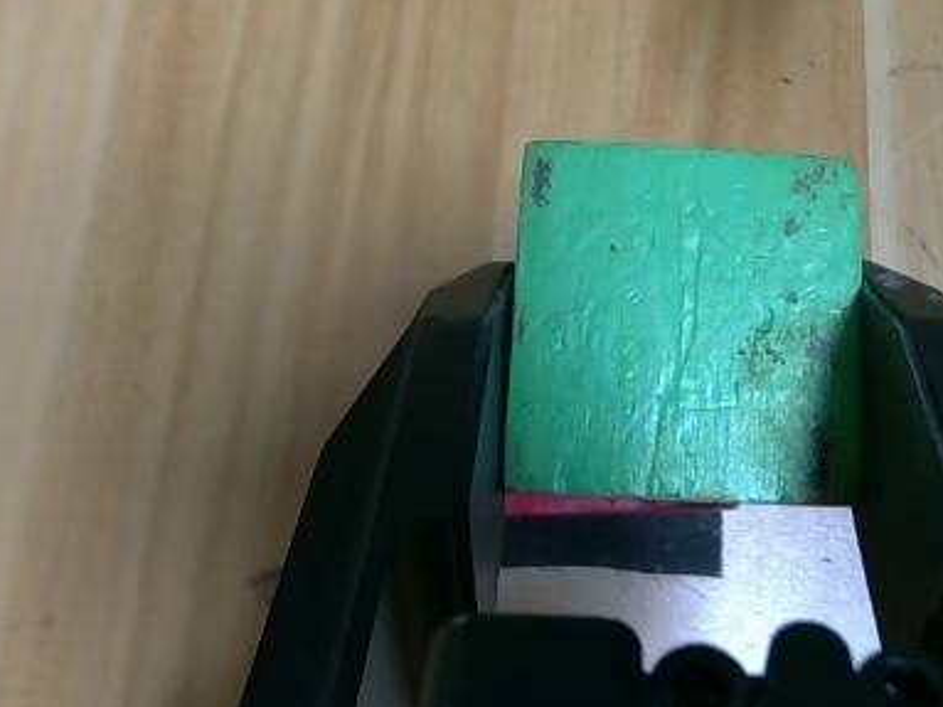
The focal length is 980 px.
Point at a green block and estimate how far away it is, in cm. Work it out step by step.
Position in the image: (690, 282)
Edge pixels: (679, 499), (696, 150)
Apparent span = sqrt((696 - 679)^2 + (499 - 150)^2) = 349 px
Physical span ≈ 3.9 cm
Distance from the camera = focal length * physical span / apparent span = 980 * 3.9 / 349 = 11.0 cm
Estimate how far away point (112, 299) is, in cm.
18.7
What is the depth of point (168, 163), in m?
0.196
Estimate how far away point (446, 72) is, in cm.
20.9
